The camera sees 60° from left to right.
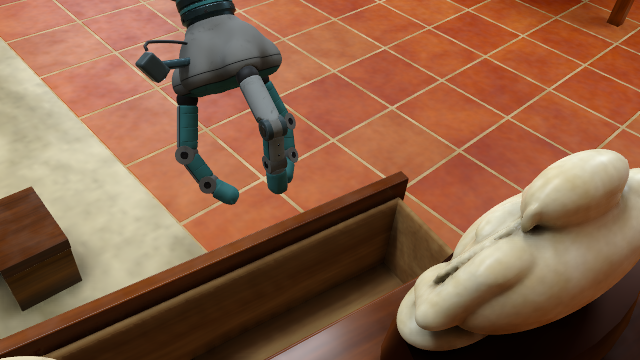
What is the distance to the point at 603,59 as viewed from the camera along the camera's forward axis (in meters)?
2.426

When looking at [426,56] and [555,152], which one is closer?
[555,152]

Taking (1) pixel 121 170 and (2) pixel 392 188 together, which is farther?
(1) pixel 121 170

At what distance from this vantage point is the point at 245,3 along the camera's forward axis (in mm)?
2566

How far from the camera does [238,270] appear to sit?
55.5 centimetres

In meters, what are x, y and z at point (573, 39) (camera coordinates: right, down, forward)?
(1.169, -0.648, 2.543)

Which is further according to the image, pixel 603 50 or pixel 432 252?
pixel 603 50

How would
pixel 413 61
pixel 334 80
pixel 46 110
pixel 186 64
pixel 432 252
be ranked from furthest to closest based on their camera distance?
pixel 413 61 > pixel 334 80 > pixel 46 110 > pixel 432 252 > pixel 186 64

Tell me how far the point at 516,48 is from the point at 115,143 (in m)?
1.730

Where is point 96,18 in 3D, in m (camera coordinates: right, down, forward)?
(-0.959, -0.693, 2.365)

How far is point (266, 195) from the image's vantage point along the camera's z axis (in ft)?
5.478

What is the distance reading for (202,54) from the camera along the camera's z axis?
1.813ft

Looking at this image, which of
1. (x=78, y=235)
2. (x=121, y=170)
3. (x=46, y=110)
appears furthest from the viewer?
(x=46, y=110)

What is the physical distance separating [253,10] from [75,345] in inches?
88.11

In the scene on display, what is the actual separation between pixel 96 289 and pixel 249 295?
95.0 cm

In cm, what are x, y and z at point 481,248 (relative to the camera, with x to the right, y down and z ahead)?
(8.7, 3.7, 29.7)

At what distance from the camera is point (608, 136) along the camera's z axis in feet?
6.608

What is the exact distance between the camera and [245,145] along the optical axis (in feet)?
6.006

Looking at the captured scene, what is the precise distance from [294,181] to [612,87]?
1.441m

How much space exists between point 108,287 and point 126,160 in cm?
48.3

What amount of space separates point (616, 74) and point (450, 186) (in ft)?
3.695

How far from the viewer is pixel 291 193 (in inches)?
66.26

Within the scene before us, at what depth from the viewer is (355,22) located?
8.231 ft
